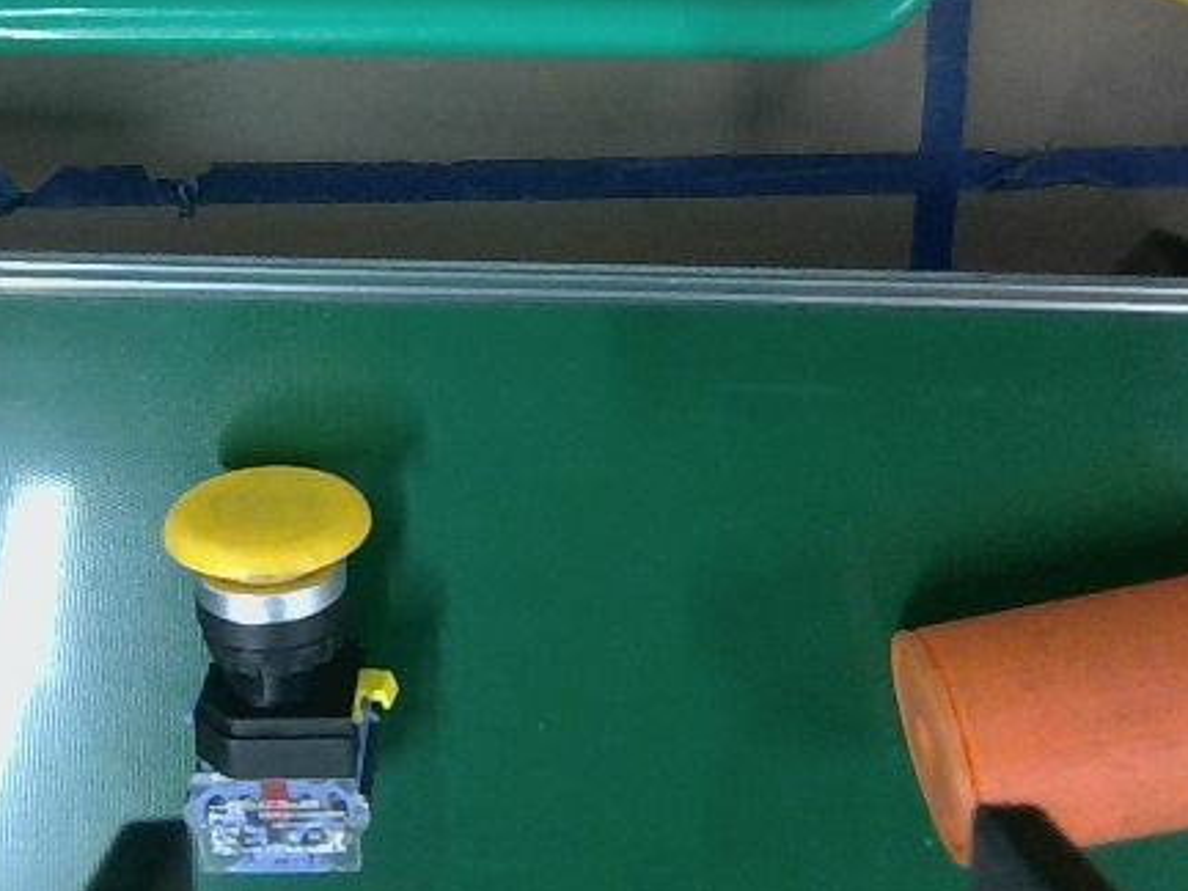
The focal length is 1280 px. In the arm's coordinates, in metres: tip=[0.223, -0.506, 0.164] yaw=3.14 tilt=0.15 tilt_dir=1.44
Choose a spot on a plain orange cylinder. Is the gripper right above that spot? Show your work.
Plain orange cylinder: at (1183, 702)
Spot straight below the gripper: (546, 529)
Error right in the image ≈ 0.115 m
Error up in the image ≈ -0.024 m
Image right, in the arm's axes = (cos(yaw), sin(yaw)) = (cos(3.14), sin(3.14)) = (-1.000, 0.002)
Image up, in the arm's axes = (-sin(yaw), cos(yaw)) = (-0.002, -1.000)
Move = error right × image right + error up × image up = 0.115 × (-1.000, 0.002) + (-0.024) × (-0.002, -1.000) = (-0.115, 0.024) m
New position = tip + move = (0.223, -0.506) + (-0.115, 0.024) = (0.108, -0.482) m
Length of the move = √((-0.115)² + 0.024²) = 0.117 m
Lined up (within 0.02 m)? 0.117 ≥ 0.02, so no
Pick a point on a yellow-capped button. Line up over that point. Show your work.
Yellow-capped button: at (262, 523)
Spot straight below the gripper: (546, 529)
Error right in the image ≈ -0.053 m
Error up in the image ≈ 0.011 m
Image right, in the arm's axes = (cos(yaw), sin(yaw)) = (cos(3.14), sin(3.14)) = (-1.000, 0.002)
Image up, in the arm's axes = (-sin(yaw), cos(yaw)) = (-0.002, -1.000)
Move = error right × image right + error up × image up = -0.053 × (-1.000, 0.002) + 0.011 × (-0.002, -1.000) = (0.053, -0.011) m
New position = tip + move = (0.223, -0.506) + (0.053, -0.011) = (0.276, -0.517) m
Length of the move = √(0.053² + (-0.011)²) = 0.054 m
Lined up already (within 0.02 m)? 0.054 ≥ 0.02, so no
